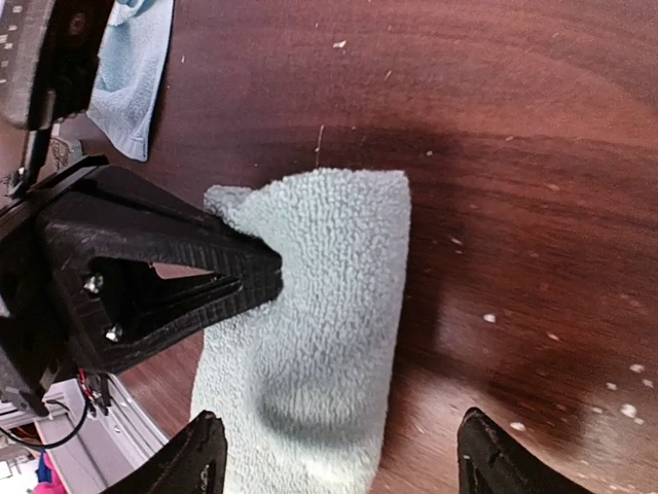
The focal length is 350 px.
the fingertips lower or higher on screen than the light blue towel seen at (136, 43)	lower
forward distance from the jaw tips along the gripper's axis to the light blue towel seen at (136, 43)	7.9 in
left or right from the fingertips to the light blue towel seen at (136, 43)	left
